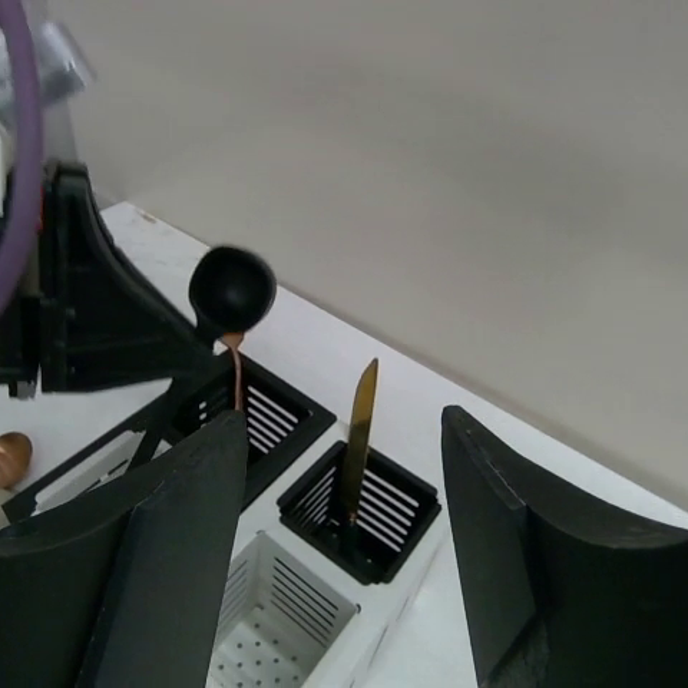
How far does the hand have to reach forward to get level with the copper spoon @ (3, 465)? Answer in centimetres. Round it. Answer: 14 cm ahead.
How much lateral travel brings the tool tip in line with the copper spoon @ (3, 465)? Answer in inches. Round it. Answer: About 11 in left.
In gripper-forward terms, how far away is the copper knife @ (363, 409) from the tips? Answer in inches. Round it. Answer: Approximately 5 in.
